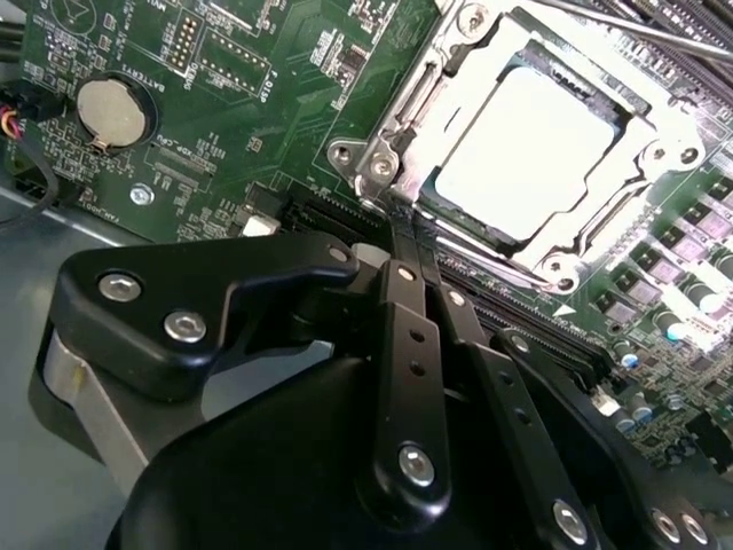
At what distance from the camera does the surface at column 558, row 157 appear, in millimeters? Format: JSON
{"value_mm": 136}

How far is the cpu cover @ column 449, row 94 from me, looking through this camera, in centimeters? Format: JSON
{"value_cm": 12.8}

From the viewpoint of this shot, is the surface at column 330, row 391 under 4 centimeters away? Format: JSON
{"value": false}

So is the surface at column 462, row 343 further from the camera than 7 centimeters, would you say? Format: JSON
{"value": true}

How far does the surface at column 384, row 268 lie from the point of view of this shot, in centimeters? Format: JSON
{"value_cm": 11.8}

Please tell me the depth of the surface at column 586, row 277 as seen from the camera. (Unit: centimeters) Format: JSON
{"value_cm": 16.5}

